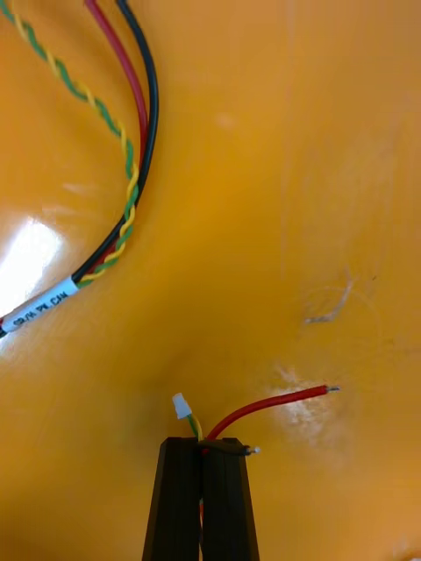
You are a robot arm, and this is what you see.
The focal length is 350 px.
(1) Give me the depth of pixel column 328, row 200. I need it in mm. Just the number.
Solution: 85
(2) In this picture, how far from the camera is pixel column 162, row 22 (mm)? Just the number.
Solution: 71
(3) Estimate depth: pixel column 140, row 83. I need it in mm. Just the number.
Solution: 74
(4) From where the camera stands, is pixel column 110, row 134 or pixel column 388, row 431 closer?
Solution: pixel column 110, row 134
